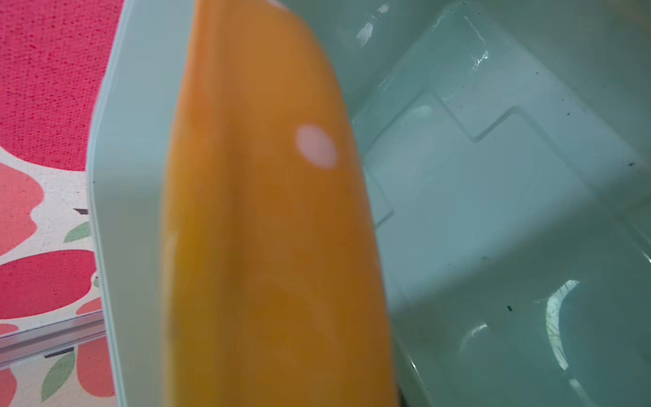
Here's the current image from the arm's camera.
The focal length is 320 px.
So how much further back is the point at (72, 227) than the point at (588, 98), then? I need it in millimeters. 198 mm
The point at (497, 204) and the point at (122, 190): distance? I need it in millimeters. 255 mm
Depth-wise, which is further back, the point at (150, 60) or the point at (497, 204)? The point at (497, 204)
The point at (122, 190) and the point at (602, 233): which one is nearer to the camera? The point at (602, 233)
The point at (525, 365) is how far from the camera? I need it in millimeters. 214 mm
